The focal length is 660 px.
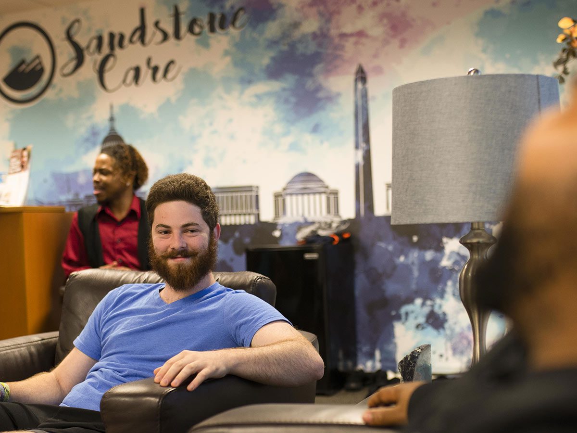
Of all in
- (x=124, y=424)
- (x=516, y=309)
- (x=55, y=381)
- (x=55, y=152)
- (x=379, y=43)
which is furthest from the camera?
(x=55, y=152)

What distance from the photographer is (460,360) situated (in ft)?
14.5

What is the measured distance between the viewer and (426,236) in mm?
4456

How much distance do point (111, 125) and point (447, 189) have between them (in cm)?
416

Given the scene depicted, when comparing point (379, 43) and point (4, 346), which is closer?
point (4, 346)

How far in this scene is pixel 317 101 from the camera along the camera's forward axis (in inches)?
186

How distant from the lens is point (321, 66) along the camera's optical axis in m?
4.72

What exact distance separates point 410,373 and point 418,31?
10.9 feet

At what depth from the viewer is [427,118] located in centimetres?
168

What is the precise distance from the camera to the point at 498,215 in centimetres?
161

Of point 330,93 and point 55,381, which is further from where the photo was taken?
point 330,93

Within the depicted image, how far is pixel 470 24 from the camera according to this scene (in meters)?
4.38

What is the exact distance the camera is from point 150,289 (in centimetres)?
224

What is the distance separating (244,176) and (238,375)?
11.2 ft

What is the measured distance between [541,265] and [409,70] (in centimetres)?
424

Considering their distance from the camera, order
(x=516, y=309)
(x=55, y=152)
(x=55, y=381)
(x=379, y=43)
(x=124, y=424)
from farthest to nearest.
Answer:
(x=55, y=152) → (x=379, y=43) → (x=55, y=381) → (x=124, y=424) → (x=516, y=309)

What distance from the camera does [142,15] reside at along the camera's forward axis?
5280 millimetres

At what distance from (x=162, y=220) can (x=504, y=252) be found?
172 cm

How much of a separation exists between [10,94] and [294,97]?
104 inches

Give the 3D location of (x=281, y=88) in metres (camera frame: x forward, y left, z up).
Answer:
(4.83, 0.05, 0.93)

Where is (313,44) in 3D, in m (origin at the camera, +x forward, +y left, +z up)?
(4.75, -0.18, 1.23)

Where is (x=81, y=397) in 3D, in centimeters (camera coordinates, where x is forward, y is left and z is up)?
(196, 61, -53)

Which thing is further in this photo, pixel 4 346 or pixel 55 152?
pixel 55 152
